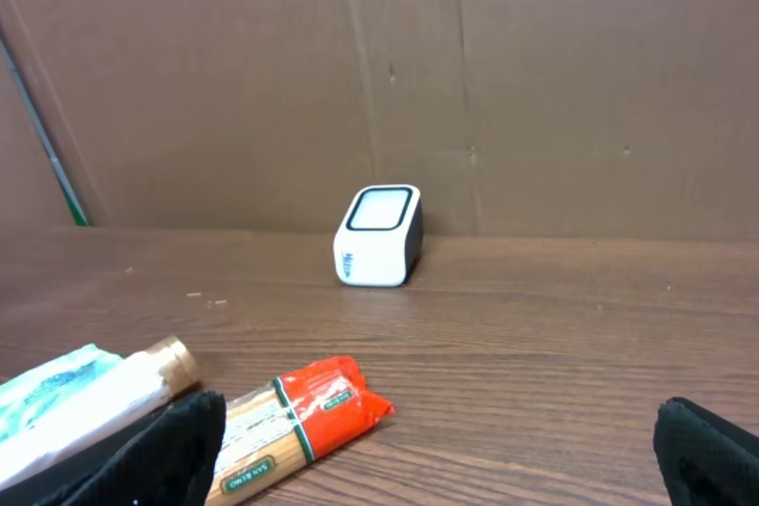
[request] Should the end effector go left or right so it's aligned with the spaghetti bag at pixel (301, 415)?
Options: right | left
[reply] left
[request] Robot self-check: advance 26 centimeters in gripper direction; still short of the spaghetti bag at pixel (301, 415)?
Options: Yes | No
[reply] No
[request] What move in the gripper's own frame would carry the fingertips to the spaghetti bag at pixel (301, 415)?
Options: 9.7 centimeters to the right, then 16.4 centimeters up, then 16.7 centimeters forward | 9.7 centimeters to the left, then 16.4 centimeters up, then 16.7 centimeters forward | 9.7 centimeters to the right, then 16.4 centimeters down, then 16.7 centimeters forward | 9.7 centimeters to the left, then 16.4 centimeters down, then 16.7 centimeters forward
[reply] 9.7 centimeters to the left, then 16.4 centimeters down, then 16.7 centimeters forward
